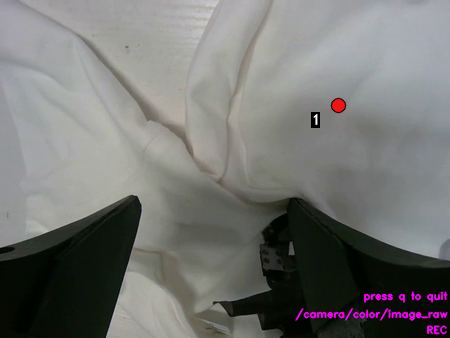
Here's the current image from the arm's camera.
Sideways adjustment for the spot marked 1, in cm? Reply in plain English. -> About 6.8cm to the right, I think.
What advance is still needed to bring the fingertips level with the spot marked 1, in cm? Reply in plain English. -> The spot marked 1: 4.2cm.
